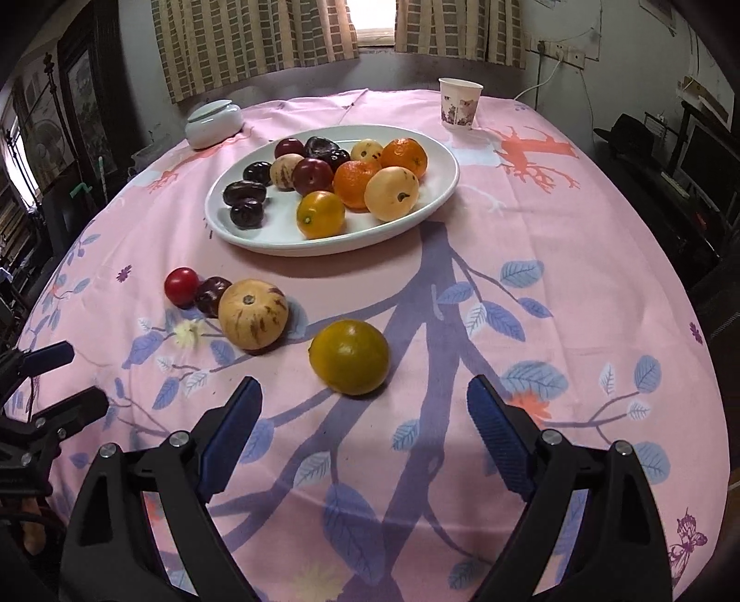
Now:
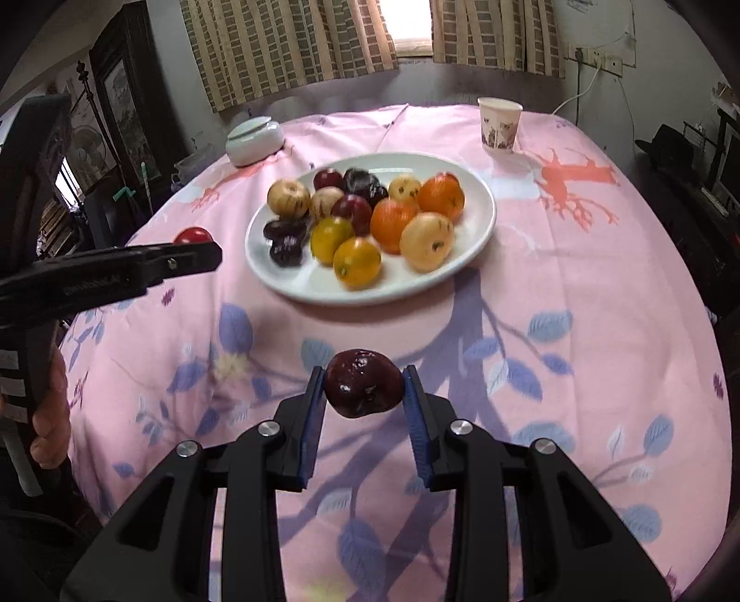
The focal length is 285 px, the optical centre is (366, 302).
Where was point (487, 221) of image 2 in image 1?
[450, 179]
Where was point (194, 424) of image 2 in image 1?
[151, 398]
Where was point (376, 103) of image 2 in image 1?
[336, 90]
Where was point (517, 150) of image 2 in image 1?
[476, 127]
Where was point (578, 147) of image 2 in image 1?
[537, 126]
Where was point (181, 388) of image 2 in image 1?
[138, 361]
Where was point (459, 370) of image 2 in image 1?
[435, 315]
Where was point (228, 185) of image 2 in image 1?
[187, 166]
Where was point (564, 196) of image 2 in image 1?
[525, 164]
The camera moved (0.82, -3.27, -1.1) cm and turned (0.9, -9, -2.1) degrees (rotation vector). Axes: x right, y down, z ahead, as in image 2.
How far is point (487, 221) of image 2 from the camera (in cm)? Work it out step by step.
Same point in image 1: (450, 179)
Lens distortion: too large to triangulate
Depth by eye: about 22.5 cm
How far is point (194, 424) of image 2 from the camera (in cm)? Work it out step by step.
Same point in image 1: (151, 398)
Lens distortion: too large to triangulate
Depth by eye: about 18.2 cm
